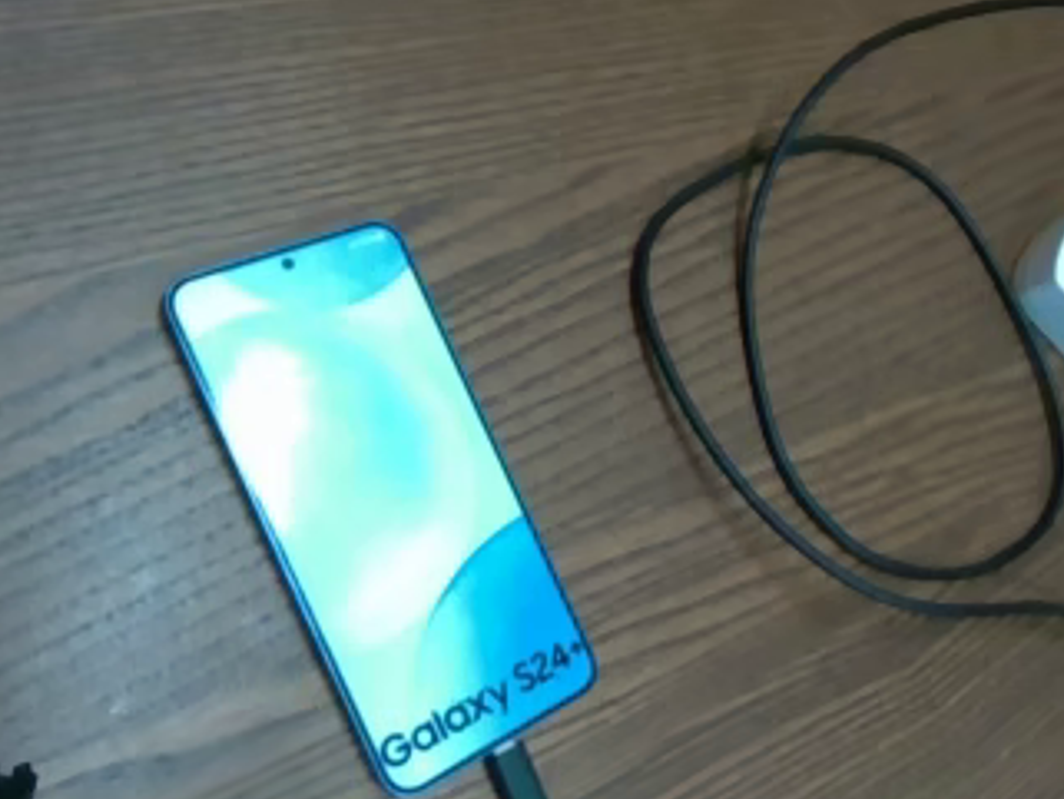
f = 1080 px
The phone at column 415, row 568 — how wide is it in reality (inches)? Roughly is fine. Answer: 3
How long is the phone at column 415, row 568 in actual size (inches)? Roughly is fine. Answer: 6
